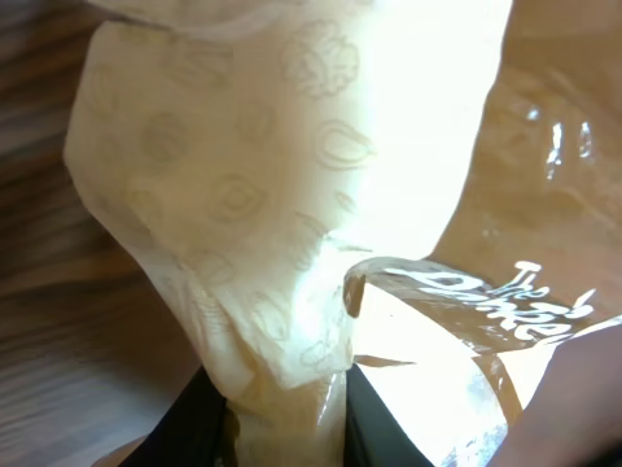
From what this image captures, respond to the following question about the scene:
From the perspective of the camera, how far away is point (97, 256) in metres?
0.132

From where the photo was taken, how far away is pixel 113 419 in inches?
6.33

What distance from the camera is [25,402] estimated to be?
0.140 metres

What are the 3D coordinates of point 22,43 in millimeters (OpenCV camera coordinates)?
(-74, -48, 101)

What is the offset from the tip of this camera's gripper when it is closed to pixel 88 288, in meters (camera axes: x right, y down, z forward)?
(-0.065, -0.016, 0.040)

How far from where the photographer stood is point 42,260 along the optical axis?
0.407ft

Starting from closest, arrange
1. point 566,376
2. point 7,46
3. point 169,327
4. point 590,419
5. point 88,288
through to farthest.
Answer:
point 7,46, point 88,288, point 169,327, point 566,376, point 590,419

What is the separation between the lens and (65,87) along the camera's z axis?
10.9 cm

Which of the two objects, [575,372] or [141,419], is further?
[575,372]

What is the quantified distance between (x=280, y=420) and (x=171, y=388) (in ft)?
0.376

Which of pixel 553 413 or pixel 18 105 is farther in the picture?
pixel 553 413

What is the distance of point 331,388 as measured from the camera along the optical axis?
0.075 metres

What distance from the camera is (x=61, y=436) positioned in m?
0.153

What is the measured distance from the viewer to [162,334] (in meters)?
0.155

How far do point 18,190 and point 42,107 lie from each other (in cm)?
2.5

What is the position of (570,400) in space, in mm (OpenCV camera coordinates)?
(208, 134, 354)

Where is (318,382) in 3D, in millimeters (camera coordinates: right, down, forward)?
(1, 26, 74)

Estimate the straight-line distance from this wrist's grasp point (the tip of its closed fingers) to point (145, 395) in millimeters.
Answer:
94

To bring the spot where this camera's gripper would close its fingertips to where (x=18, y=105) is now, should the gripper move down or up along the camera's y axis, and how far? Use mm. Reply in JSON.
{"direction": "up", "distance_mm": 68}

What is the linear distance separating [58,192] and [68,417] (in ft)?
0.294

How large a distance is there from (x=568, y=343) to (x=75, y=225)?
1.044 feet

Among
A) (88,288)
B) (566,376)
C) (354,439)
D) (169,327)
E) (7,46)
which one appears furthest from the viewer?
(566,376)

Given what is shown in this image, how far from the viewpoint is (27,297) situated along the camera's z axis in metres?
0.127

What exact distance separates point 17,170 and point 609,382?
1.458 feet

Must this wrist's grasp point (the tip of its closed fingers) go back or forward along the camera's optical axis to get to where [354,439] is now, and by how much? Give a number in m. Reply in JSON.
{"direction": "back", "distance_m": 0.031}

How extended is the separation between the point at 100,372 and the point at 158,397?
1.09 inches

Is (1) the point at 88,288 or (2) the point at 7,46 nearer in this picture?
(2) the point at 7,46
